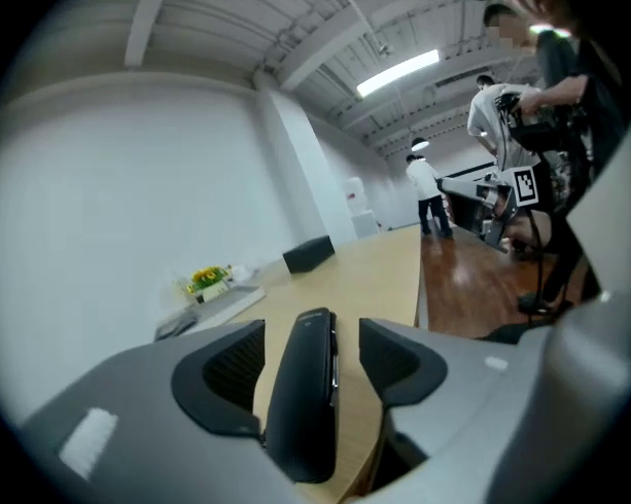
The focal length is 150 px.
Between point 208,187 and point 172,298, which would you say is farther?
point 208,187

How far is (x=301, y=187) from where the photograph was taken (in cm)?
133.9

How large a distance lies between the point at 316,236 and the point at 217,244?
0.833 metres

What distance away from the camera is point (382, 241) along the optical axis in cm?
62.3

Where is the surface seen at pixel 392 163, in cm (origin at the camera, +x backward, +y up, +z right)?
(-475.9, 317.0, 277.0)

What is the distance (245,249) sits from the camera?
1.049 metres

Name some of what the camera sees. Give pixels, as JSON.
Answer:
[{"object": "telephone", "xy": [305, 393]}]

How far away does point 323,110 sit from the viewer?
2286mm

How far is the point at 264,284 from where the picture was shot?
646 mm

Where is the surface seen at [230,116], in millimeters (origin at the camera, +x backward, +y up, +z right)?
(-1022, 1230, -774)

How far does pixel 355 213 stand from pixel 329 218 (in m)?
0.640

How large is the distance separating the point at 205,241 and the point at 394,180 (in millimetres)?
5926

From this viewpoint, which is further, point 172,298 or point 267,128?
point 267,128

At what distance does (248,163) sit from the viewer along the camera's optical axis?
3.779 ft

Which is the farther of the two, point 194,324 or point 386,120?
point 386,120

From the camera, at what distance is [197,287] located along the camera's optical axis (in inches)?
24.62

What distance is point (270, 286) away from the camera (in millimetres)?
588

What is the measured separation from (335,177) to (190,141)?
1.933 meters
